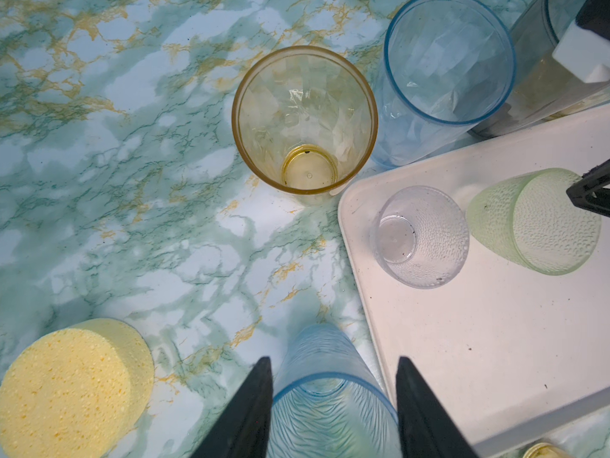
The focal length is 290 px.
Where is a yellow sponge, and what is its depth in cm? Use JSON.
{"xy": [78, 383], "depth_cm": 23.0}
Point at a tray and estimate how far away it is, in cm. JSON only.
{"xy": [529, 347], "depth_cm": 29.1}
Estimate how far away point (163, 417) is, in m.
0.263
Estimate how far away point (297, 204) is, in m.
0.296
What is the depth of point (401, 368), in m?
0.083
